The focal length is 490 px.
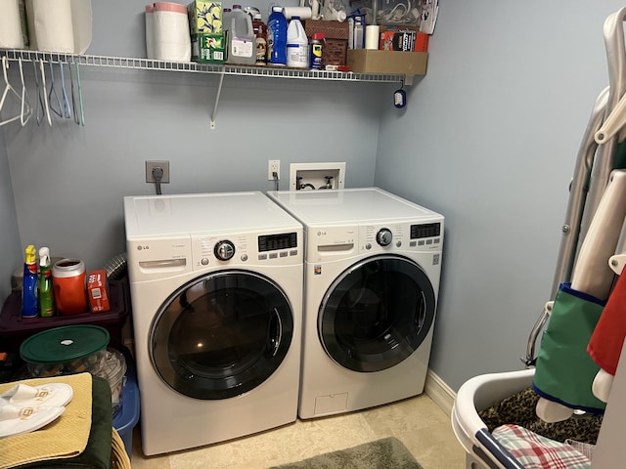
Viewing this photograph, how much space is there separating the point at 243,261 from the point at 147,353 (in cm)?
47

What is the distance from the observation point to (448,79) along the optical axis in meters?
2.10

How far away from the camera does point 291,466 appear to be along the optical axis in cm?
190

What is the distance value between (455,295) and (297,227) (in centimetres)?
81

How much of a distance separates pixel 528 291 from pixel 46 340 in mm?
1701

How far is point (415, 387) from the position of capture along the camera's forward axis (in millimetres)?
2311

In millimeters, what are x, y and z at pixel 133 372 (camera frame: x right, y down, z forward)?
(-702, 541, 1900)

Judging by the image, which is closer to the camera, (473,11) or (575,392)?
(575,392)

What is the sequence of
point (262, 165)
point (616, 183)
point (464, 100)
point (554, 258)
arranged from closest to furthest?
point (616, 183), point (554, 258), point (464, 100), point (262, 165)

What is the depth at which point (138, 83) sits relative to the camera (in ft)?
7.02

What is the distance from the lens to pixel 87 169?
7.09ft

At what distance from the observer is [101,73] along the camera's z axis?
2066 mm

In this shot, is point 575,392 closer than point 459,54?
Yes

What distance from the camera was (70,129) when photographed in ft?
6.85

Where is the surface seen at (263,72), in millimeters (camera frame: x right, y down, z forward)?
(-223, -729, 2189)

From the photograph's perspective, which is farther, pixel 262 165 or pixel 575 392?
pixel 262 165

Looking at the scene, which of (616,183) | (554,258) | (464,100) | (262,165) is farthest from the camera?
(262,165)

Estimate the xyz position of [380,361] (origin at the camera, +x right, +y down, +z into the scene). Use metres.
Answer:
(0.30, 0.55, 2.12)

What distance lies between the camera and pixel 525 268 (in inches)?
70.3

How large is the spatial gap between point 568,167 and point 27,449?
1654 mm

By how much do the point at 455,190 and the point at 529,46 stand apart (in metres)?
0.63

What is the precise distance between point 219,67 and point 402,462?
180 cm

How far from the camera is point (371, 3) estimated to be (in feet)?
7.41
